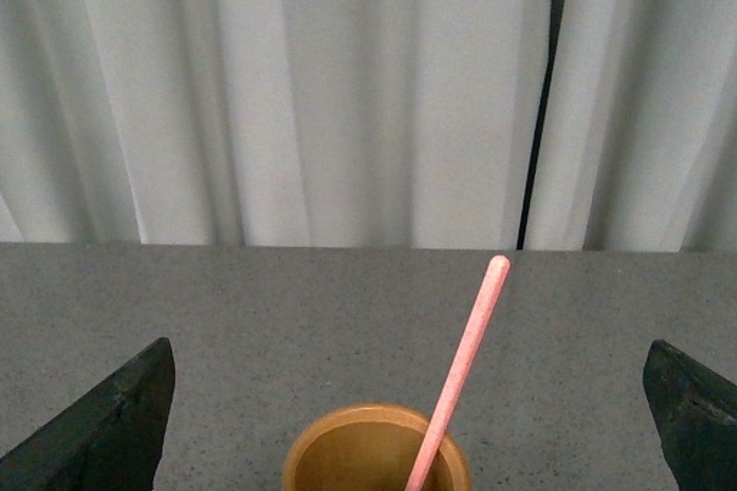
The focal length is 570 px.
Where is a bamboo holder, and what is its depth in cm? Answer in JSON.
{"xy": [377, 484], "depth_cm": 30.1}
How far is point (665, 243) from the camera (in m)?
0.645
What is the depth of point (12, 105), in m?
0.591
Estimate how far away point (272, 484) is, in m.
0.389
